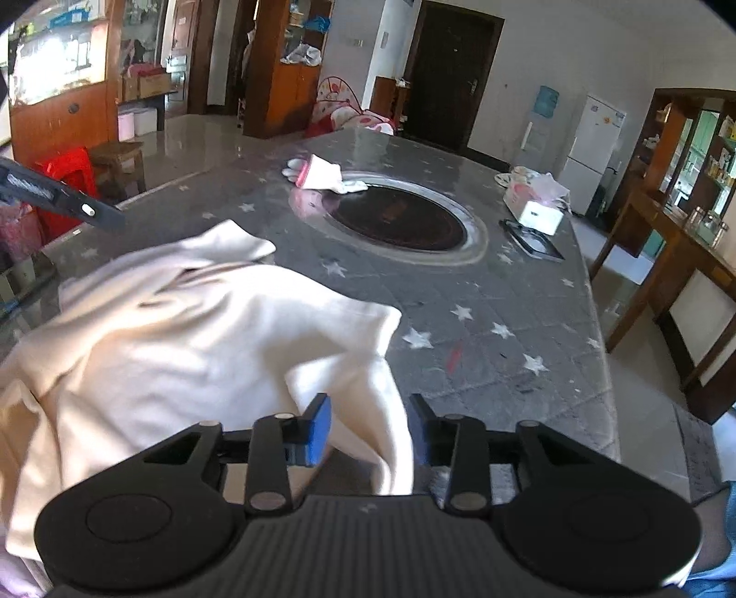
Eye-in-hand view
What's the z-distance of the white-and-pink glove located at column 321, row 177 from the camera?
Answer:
510mm
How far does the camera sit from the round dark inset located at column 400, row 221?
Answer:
499mm
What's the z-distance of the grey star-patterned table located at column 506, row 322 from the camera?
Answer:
358mm
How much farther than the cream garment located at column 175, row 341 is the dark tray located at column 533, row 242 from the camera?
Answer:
306mm
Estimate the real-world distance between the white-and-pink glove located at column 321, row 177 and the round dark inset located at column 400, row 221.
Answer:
146mm
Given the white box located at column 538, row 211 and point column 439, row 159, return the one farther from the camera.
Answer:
point column 439, row 159
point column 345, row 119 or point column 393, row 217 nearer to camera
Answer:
point column 393, row 217
